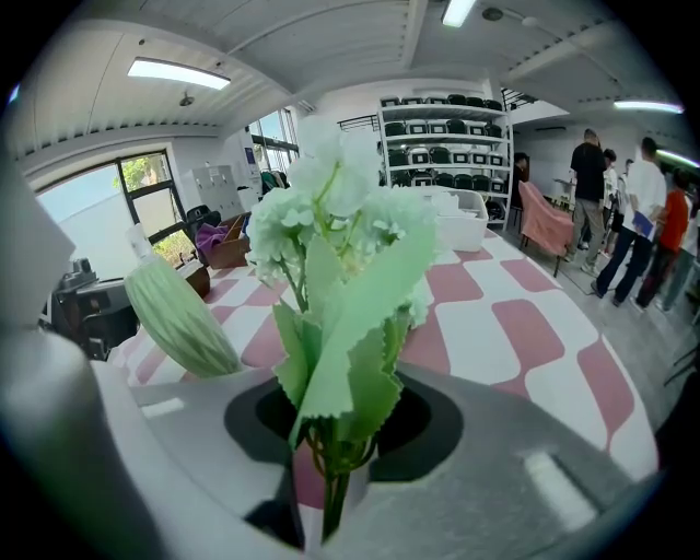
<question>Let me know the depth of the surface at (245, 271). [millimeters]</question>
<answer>341 mm</answer>
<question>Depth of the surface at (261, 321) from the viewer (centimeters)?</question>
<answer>19.4 cm</answer>
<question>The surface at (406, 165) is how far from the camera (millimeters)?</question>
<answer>1948 mm</answer>
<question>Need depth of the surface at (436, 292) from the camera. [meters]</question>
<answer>0.183 m</answer>
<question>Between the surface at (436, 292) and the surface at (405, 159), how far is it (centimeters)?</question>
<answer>248.5 cm</answer>
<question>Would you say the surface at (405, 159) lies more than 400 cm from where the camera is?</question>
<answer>no</answer>
